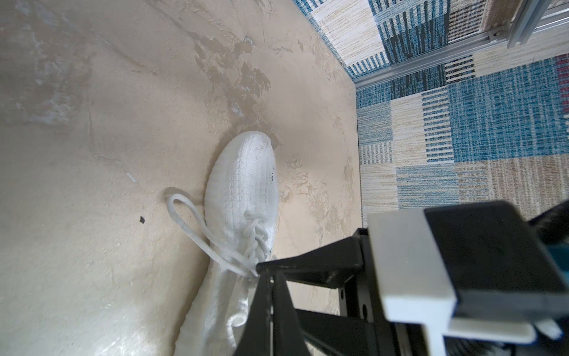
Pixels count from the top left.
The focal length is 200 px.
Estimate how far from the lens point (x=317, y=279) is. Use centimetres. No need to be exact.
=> Point (x=317, y=279) is at a depth of 17 cm.
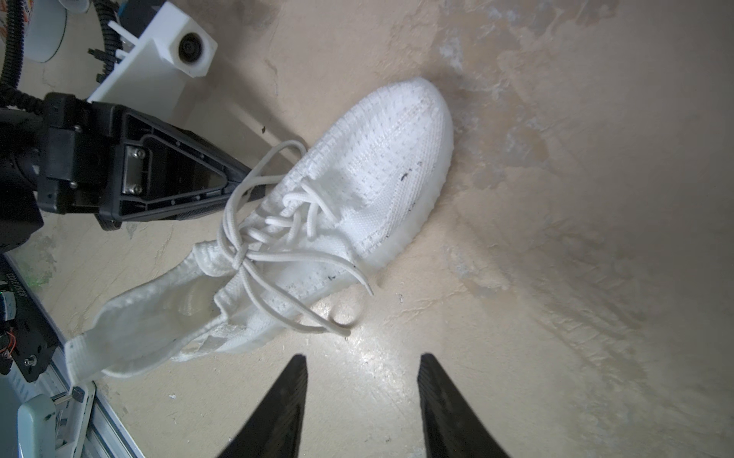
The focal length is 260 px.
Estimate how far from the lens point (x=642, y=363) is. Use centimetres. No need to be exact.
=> Point (x=642, y=363) is at a depth of 15 cm.
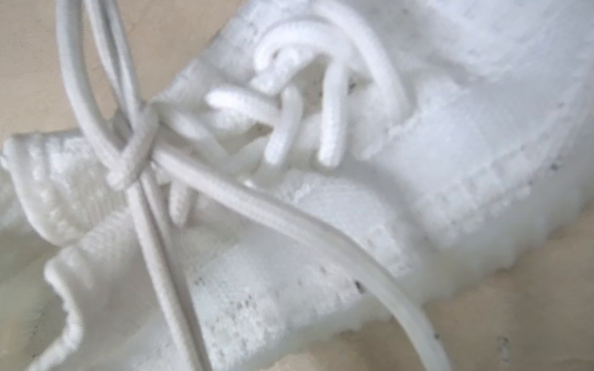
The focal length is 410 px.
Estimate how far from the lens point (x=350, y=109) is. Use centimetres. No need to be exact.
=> Point (x=350, y=109) is at a depth of 10 cm.
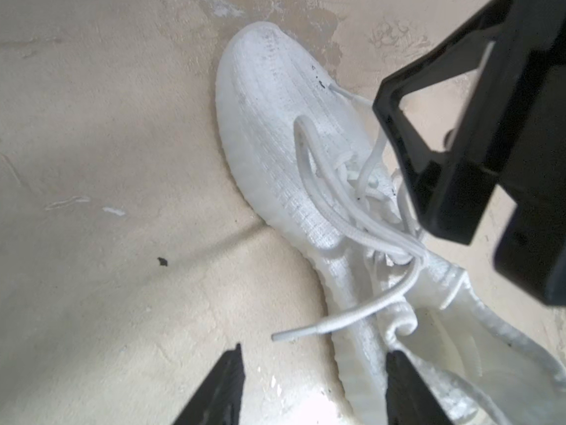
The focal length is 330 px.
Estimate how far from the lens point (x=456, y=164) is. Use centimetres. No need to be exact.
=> Point (x=456, y=164) is at a depth of 8 cm.
